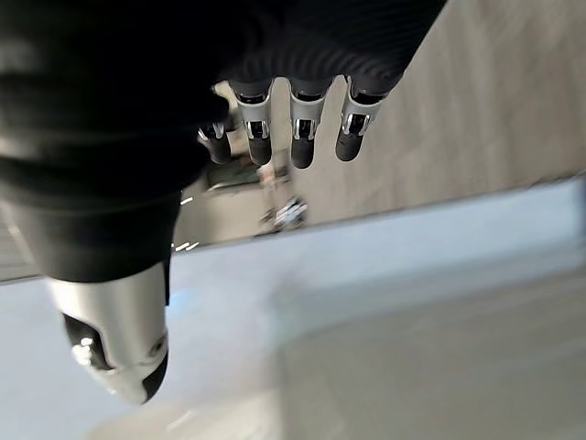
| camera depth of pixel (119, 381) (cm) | 7.9 |
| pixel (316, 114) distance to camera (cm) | 15.0 |
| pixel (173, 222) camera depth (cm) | 6.9 |
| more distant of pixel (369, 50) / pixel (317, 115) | pixel (317, 115) |
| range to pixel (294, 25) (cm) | 6.4 |
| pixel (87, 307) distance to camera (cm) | 6.4 |
